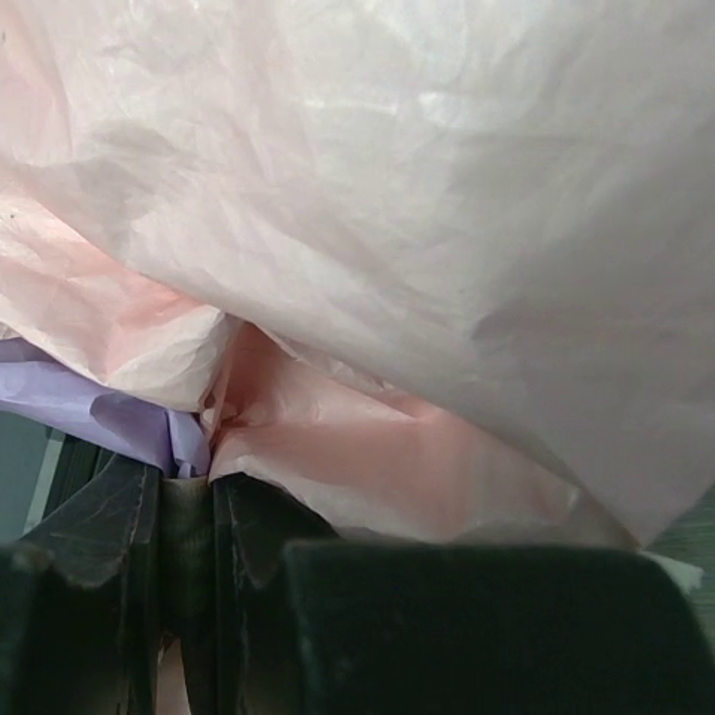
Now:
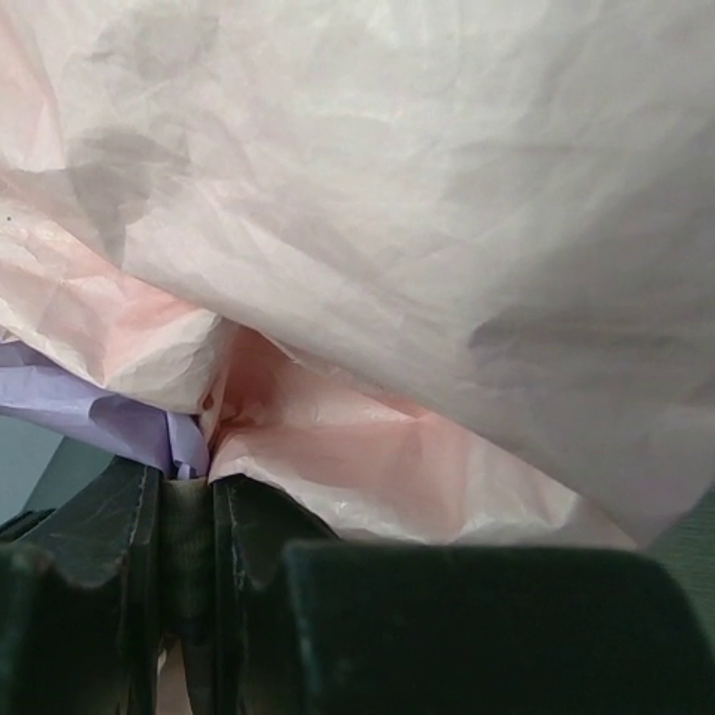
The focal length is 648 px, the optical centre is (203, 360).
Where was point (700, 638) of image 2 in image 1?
on the gripper
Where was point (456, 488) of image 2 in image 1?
moved
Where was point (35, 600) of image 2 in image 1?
on the gripper
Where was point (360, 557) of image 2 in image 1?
on the gripper
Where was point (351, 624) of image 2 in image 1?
on the gripper
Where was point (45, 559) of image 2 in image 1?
on the gripper
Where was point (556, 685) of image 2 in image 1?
on the gripper
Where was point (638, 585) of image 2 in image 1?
on the gripper
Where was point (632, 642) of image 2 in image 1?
on the gripper
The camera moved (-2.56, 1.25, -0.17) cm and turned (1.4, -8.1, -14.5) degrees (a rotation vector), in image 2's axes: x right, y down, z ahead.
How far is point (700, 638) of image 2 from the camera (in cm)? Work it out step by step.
In image 1: it moves with the camera, so can't triangulate
Estimated depth ≈ 3.2 cm
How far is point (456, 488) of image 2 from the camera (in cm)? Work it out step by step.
In image 1: it moved, so can't triangulate
Estimated depth ≈ 10.2 cm
